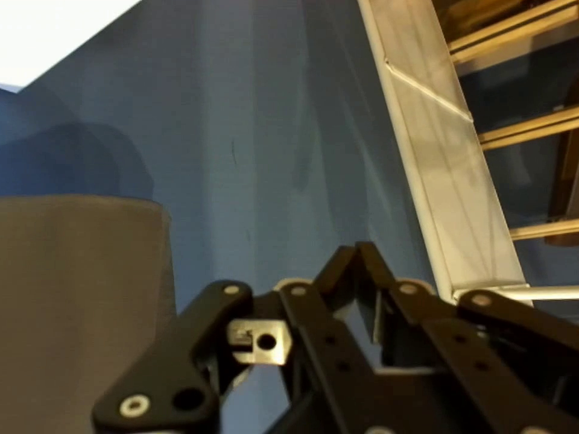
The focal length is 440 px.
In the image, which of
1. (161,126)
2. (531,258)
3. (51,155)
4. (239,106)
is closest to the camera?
(51,155)

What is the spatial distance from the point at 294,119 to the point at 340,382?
2.671 ft

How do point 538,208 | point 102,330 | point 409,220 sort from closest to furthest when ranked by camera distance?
point 102,330 < point 409,220 < point 538,208

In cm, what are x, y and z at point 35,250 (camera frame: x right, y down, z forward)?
(-21.6, 2.9, 36.8)

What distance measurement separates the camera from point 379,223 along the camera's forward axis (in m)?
1.032

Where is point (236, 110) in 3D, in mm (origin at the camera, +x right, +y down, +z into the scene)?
(-90, -180, 748)

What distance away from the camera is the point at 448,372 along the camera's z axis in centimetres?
9.4

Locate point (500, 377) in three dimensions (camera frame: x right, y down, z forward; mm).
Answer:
(40, 31, 86)

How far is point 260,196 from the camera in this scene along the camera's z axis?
74.9 centimetres

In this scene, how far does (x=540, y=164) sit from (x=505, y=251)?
635mm

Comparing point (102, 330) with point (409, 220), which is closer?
point (102, 330)

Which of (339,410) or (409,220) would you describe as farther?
(409,220)

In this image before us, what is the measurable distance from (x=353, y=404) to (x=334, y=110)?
0.956 metres

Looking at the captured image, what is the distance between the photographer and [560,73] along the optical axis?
5.361 feet

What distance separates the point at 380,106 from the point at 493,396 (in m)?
1.140

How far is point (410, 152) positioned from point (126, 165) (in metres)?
0.405

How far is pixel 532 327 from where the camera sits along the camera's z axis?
0.103 m

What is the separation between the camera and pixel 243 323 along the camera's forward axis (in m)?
0.118

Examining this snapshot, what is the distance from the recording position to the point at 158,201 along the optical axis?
594mm

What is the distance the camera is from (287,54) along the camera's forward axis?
2.950 ft

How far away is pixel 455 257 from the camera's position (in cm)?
66.0

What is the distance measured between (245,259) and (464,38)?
916mm
